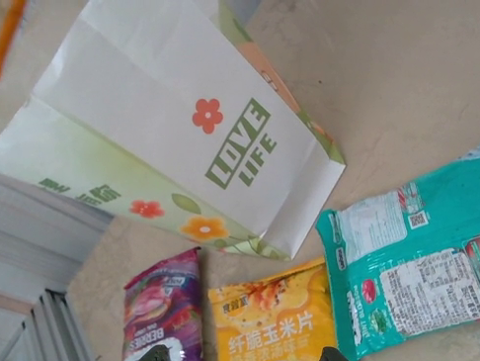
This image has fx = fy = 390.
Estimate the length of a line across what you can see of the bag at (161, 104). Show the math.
Physical size ≈ 32.5 cm
Edges: (13, 54), (342, 167)
Size in pixels = √((342 - 13)² + (167 - 54)²) = 348 px
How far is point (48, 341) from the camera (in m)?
0.630
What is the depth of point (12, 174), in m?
0.269
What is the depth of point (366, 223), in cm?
31.5
